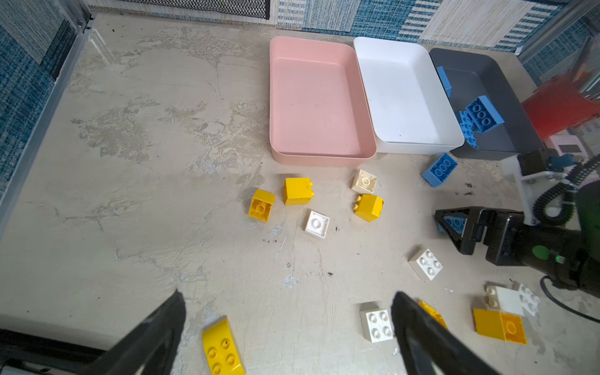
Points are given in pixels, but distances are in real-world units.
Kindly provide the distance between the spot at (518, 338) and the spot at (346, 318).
Best guess: 0.223 m.
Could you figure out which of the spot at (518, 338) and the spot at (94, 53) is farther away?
The spot at (94, 53) is farther.
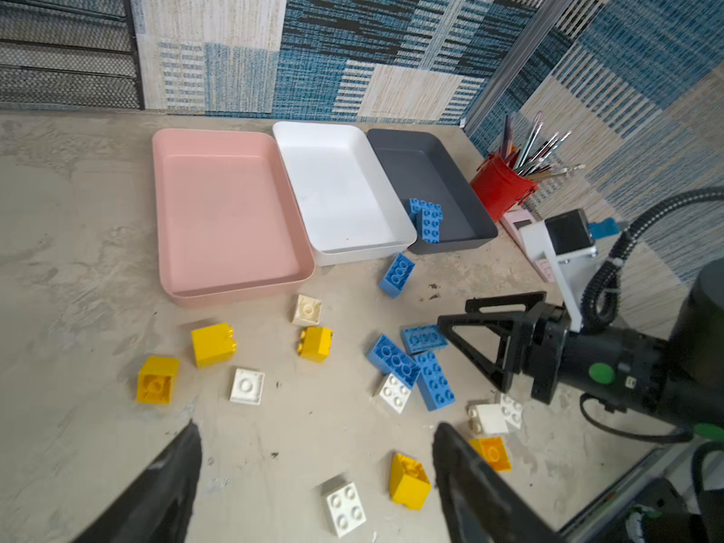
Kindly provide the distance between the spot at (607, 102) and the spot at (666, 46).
Best guess: 0.094 m.
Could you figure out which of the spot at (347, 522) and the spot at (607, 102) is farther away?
The spot at (607, 102) is farther.
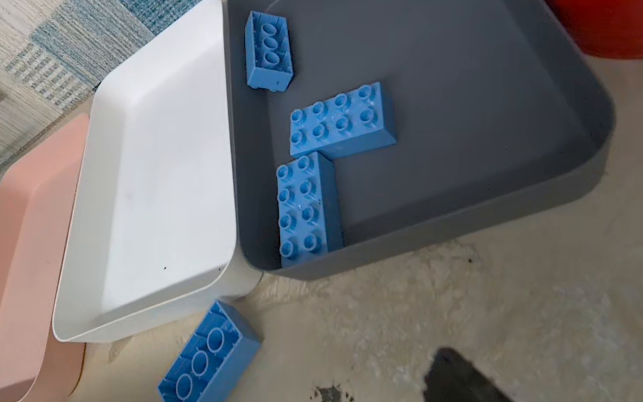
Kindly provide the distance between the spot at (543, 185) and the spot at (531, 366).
Best guess: 0.073 m.
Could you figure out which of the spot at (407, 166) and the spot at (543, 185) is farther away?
The spot at (407, 166) is farther.
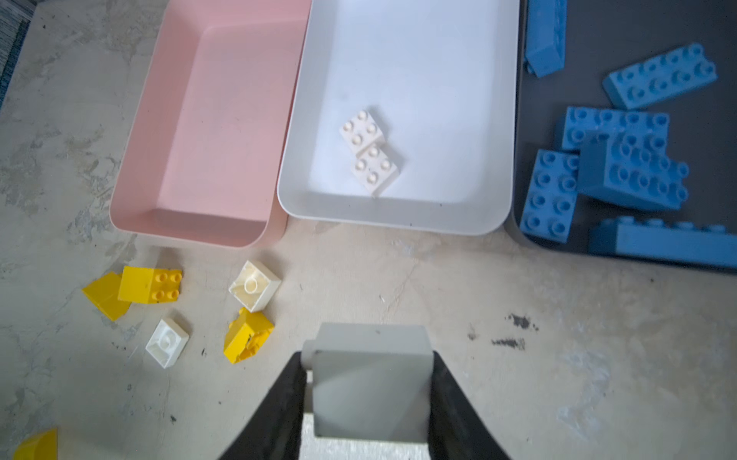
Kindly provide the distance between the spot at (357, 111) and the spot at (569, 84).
Best guess: 0.189 m.
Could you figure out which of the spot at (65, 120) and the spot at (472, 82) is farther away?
The spot at (65, 120) is farther.
